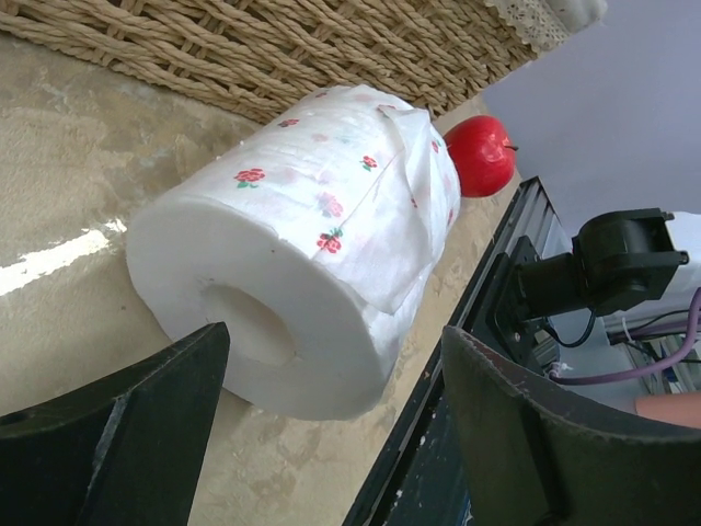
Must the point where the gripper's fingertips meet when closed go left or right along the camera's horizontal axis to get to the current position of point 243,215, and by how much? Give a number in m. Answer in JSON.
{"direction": "left", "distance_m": 0.023}

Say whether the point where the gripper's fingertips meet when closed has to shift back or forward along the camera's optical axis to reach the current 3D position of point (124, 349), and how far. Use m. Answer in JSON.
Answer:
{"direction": "forward", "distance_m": 0.023}

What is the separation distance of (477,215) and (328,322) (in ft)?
1.278

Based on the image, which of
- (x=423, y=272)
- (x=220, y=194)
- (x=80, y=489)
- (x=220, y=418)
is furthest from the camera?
(x=220, y=418)

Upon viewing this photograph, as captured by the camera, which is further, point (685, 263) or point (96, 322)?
point (685, 263)

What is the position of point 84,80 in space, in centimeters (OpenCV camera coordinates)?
(-12.4, -8.5, 19.3)

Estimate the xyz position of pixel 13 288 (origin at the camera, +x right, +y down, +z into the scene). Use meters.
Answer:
(-0.123, 0.008, 0.151)

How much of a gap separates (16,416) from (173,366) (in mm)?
33

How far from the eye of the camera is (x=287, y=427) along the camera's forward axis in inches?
8.57

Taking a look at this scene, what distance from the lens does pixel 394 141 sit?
17.2cm

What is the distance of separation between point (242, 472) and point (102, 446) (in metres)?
0.135

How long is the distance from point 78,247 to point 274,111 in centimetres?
13.7

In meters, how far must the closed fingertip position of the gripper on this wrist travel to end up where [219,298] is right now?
0.044

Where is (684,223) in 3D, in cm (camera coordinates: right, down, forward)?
(29.9, -4.0, 38.7)

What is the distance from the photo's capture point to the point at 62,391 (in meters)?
0.153

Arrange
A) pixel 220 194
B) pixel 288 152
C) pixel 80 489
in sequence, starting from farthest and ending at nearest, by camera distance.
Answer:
1. pixel 288 152
2. pixel 220 194
3. pixel 80 489

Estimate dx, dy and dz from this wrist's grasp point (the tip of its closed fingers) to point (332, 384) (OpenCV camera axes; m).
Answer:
(-0.001, 0.018, 0.004)

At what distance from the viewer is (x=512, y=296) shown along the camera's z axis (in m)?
0.460

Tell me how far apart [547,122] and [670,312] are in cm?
36.9

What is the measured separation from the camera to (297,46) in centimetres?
21.5

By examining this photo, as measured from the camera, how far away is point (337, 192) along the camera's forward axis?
0.140 meters

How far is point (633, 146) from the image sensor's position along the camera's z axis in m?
0.618

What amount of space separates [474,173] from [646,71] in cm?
36.9

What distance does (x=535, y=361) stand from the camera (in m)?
0.458

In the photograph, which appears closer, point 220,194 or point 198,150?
point 220,194

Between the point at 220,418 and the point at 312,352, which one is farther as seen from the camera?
the point at 220,418

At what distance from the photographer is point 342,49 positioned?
222 millimetres
